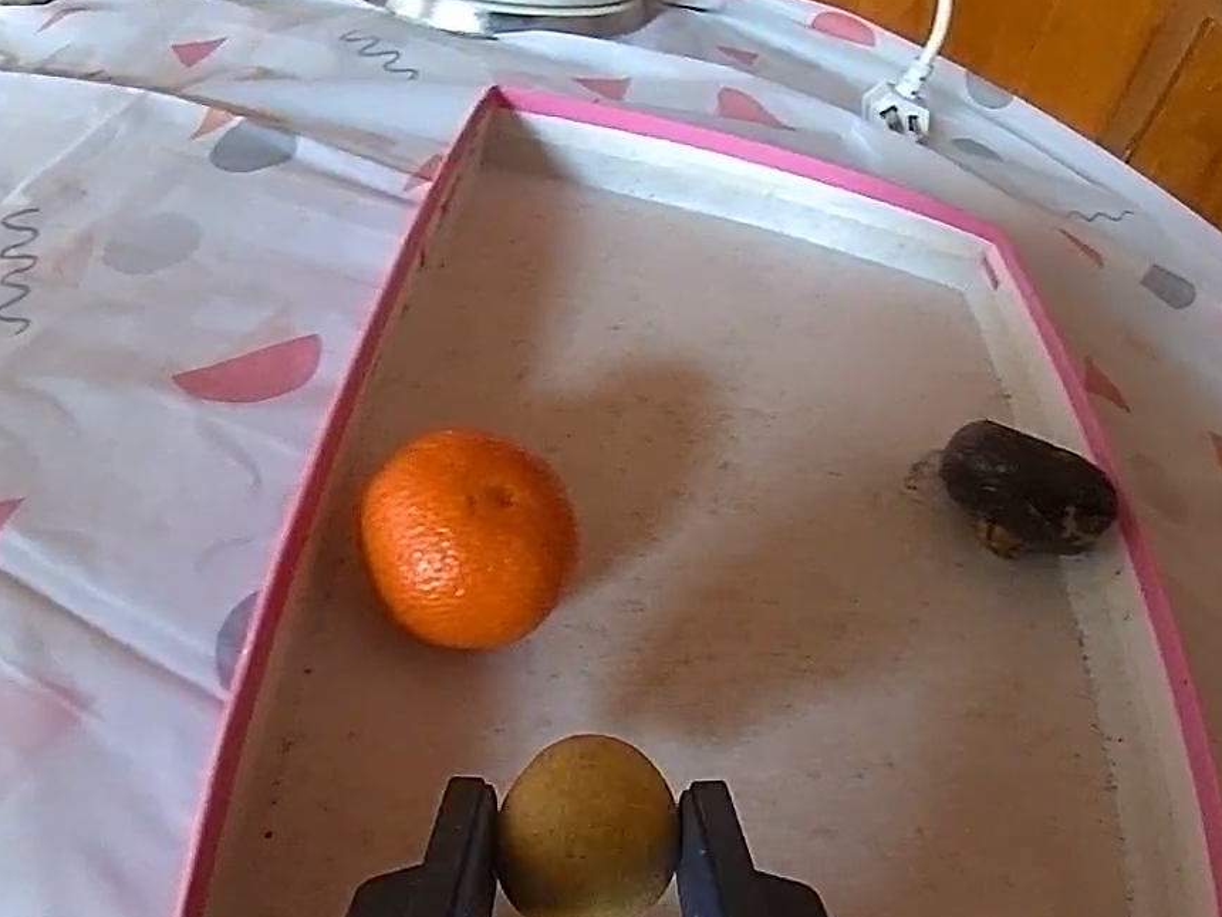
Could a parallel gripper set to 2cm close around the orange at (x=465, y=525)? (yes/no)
no
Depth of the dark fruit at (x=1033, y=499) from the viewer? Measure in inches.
Its depth is about 7.2in.
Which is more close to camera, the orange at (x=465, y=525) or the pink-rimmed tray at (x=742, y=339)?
The orange is nearer.
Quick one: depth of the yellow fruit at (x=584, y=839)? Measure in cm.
10.2cm, roughly.
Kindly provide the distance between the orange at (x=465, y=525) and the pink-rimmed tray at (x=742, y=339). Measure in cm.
~13.1cm
